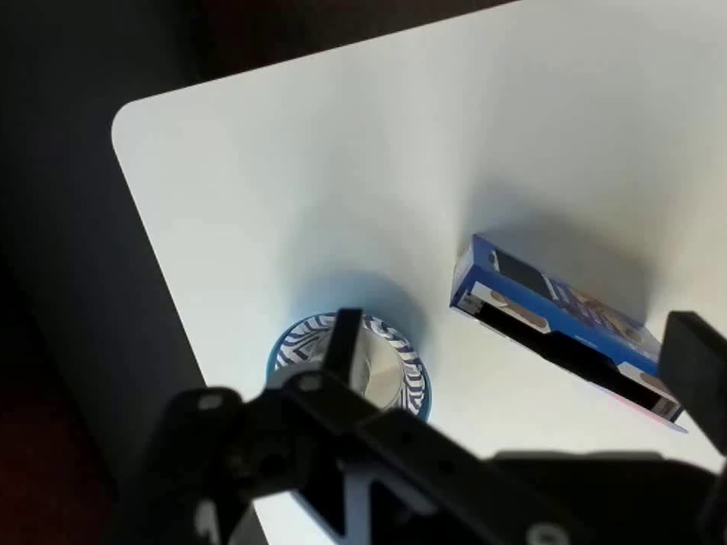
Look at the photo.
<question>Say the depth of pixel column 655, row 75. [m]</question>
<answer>0.447 m.</answer>
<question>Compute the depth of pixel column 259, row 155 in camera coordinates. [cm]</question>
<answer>56.5 cm.</answer>
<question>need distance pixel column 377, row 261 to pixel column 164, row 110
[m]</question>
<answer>0.260 m.</answer>
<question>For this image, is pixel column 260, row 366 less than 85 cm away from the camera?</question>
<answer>Yes.</answer>
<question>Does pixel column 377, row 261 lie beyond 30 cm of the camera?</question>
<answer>Yes.</answer>
